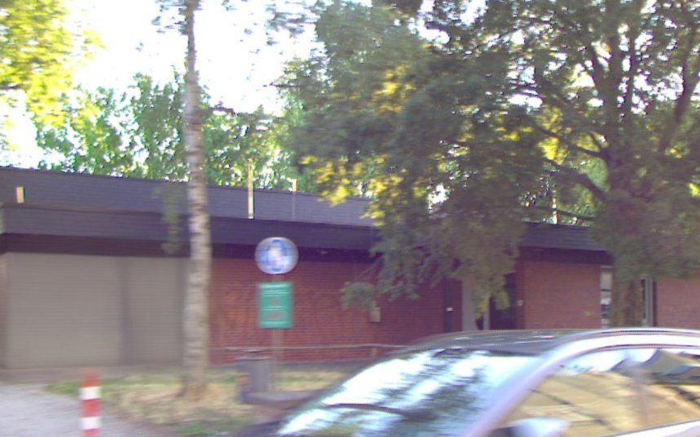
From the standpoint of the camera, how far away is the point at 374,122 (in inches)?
675

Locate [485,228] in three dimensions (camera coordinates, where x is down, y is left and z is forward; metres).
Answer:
(0.22, -2.77, 16.82)

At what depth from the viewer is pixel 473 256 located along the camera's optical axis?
1636 cm

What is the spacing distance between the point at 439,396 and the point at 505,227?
10874 millimetres

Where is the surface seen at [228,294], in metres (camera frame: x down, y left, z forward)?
(2.03, 3.39, 22.24)

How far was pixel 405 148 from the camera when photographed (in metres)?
16.1

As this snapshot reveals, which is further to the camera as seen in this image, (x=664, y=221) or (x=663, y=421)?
(x=664, y=221)

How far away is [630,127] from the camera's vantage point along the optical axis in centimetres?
1335

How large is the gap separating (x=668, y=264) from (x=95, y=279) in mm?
17990

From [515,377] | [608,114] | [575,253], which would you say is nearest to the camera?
[515,377]

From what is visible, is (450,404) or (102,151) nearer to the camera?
(450,404)

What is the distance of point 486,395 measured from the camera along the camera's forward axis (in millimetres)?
3266

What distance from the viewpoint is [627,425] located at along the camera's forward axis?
11.7ft

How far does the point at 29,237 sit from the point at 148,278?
10.6 ft

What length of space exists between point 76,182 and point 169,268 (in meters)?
6.59

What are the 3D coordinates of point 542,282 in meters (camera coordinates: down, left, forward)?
(1.89, -5.84, 24.71)

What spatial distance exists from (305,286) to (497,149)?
418 inches

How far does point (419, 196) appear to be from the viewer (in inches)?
678

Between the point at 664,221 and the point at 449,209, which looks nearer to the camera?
the point at 664,221

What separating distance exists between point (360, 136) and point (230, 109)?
7.90m

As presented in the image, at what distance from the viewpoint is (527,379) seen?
11.4 ft

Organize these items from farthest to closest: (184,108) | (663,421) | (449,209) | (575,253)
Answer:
1. (575,253)
2. (449,209)
3. (184,108)
4. (663,421)

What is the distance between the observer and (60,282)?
20.1 m
